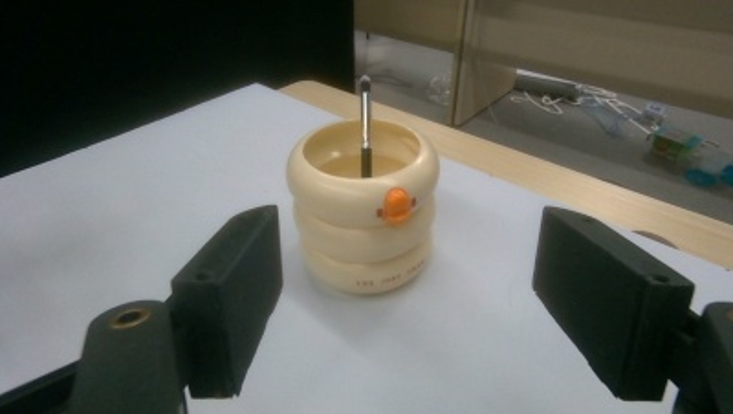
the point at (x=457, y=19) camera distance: 64 in
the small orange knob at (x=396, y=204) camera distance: 9 in
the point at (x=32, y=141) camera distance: 31 in
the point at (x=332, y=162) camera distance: 12 in
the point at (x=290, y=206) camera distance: 15 in
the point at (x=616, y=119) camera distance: 77 in
